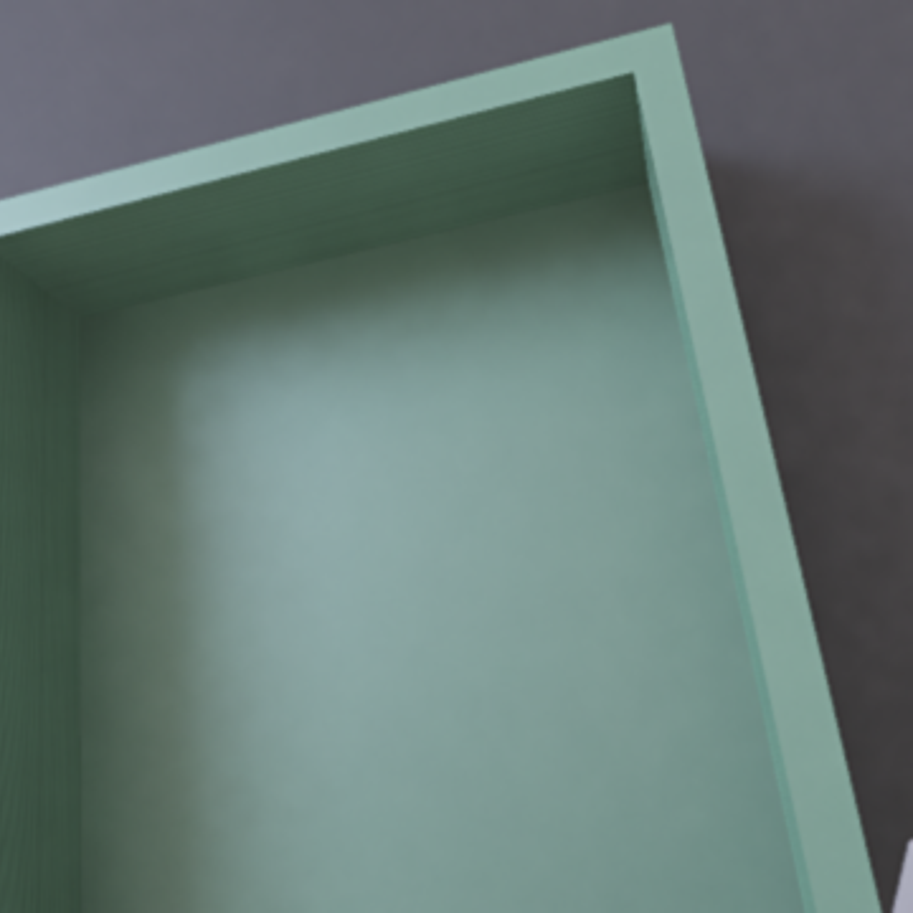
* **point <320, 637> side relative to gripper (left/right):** Left
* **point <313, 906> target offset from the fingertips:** Left 1.3 centimeters, down 6.1 centimeters, forward 5.3 centimeters
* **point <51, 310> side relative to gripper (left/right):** Left
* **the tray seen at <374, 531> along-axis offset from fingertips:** 9.3 centimeters
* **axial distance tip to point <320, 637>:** 8.2 centimeters
